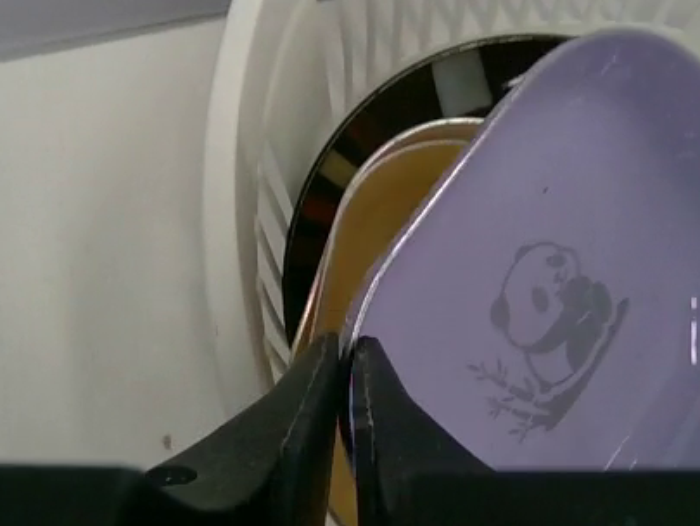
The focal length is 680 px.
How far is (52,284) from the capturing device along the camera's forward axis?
1.189ft

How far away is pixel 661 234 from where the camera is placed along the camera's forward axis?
217mm

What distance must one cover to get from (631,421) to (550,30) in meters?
0.276

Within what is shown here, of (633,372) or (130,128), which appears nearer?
(633,372)

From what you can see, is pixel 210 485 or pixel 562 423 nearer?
pixel 210 485

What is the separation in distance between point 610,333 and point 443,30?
9.90 inches

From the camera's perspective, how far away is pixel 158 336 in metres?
0.354

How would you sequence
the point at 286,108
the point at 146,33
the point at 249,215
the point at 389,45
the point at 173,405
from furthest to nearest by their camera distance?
the point at 146,33 > the point at 389,45 > the point at 173,405 > the point at 286,108 > the point at 249,215

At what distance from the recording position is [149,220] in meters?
0.379

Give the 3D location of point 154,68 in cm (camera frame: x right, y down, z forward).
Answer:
(-12.0, -12.0, 42.0)

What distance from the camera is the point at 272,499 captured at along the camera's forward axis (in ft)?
0.231

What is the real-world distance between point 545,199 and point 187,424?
220mm

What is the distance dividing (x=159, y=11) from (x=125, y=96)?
0.089m

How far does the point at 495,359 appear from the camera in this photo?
18.9 centimetres

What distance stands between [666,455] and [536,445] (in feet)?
0.172

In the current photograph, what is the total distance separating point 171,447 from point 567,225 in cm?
22.5

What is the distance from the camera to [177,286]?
0.365 metres

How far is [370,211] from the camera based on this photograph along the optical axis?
24.1 centimetres

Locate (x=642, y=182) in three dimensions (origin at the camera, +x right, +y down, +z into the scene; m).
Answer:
(0.094, -0.026, 0.213)

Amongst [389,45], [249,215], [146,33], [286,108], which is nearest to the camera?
[249,215]

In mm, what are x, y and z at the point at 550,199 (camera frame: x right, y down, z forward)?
(59, -19, 198)

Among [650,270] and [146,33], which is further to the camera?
[146,33]

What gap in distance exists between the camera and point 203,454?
0.079 m
